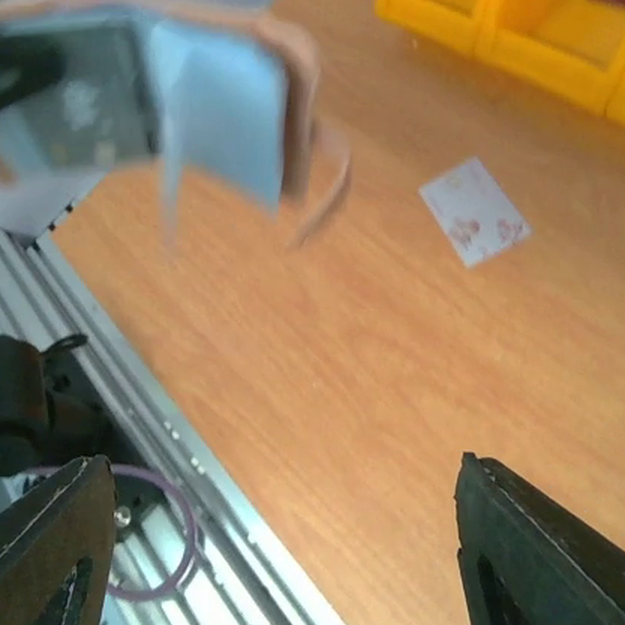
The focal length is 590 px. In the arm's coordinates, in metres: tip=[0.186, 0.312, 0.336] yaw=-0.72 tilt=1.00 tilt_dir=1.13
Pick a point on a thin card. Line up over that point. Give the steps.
Thin card: at (466, 201)
Spot straight below the gripper: (497, 569)
Offset right in the image ≈ 0.020 m, ignoring height (the point only appears left of the landing spot because of the viewpoint)
Offset up in the image ≈ 0.264 m
Image right, in the arm's axes = (cos(yaw), sin(yaw)) = (cos(-0.72), sin(-0.72)) = (0.752, -0.659)
Image up, in the arm's axes = (-sin(yaw), cos(yaw)) = (0.659, 0.752)
Move = offset right × image right + offset up × image up = 0.020 × (0.752, -0.659) + 0.264 × (0.659, 0.752) = (0.189, 0.185) m
New position = tip + move = (0.186, 0.312) + (0.189, 0.185) = (0.375, 0.497) m
Distance to move = √(0.189² + 0.185²) = 0.264 m
Lined up already (within 0.02 m)? 0.264 ≥ 0.02, so no
